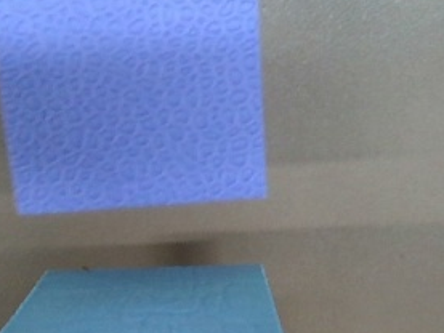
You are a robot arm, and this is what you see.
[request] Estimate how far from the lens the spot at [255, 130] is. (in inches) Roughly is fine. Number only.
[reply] 5
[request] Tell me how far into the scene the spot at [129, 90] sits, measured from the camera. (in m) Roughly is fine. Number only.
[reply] 0.14
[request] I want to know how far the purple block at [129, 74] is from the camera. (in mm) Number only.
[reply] 134
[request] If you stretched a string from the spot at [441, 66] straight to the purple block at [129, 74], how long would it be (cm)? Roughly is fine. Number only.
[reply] 11
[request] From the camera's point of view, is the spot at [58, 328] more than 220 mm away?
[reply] Nope.
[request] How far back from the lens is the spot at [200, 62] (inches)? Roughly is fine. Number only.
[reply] 5
